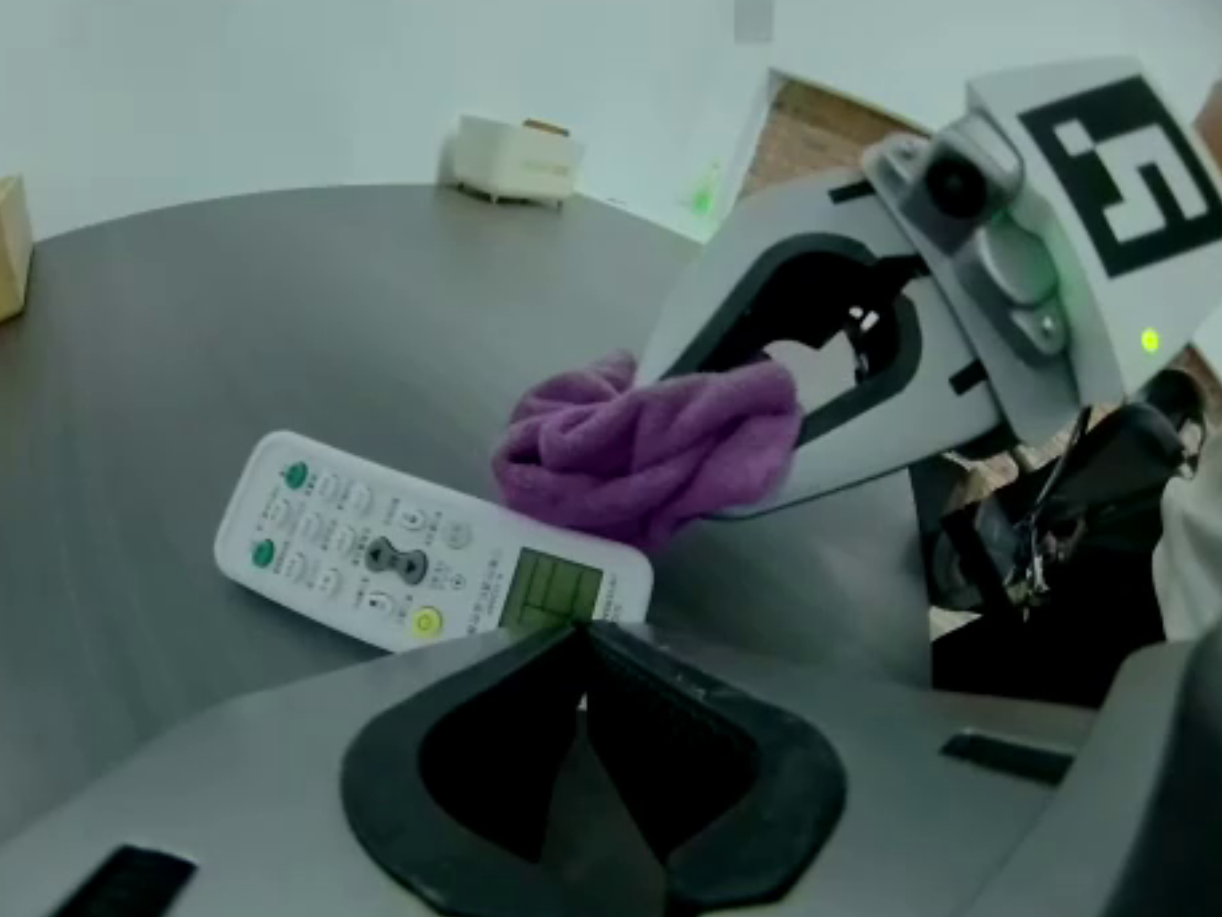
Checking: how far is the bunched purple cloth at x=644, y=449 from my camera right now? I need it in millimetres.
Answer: 103 millimetres
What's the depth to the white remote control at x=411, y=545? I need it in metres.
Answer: 0.106 metres
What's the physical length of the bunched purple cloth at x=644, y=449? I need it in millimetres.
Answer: 83 millimetres
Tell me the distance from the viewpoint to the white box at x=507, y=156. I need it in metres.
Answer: 0.569 metres
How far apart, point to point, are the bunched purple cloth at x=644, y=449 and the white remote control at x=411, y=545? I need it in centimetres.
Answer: 7.0 centimetres
